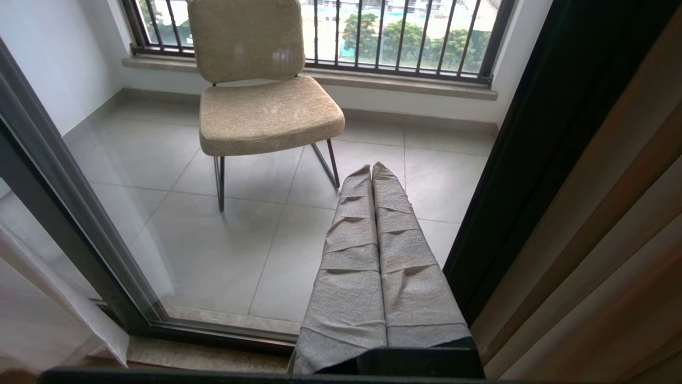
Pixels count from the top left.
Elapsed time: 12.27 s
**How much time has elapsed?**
The elapsed time is 12.27 s.

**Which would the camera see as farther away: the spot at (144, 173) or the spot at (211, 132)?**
the spot at (144, 173)

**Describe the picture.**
A cloth-covered gripper points through a doorway toward a beige chair on a tiled balcony with a dark railing.

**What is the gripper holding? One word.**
Nothing

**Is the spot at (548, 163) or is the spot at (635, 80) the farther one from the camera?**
the spot at (548, 163)

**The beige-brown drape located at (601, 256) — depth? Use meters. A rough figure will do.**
0.49 m

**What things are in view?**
Chair, tiled floor, railing, glass door, curtains, gripper

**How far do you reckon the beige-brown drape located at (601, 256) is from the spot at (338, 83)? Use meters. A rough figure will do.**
1.64 m

